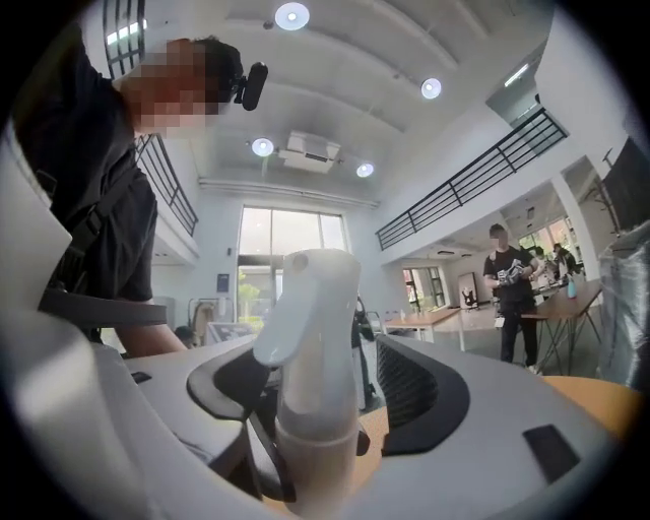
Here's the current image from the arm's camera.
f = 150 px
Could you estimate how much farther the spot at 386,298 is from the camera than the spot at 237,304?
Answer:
4.7 feet
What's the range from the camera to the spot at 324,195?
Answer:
17.0 feet
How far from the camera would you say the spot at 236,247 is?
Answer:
12.8 feet
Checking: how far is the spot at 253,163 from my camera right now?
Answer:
14.2 feet
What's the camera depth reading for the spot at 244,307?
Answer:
12.5 feet
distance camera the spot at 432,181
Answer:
12.3 feet
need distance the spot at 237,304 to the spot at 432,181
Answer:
21.8 feet
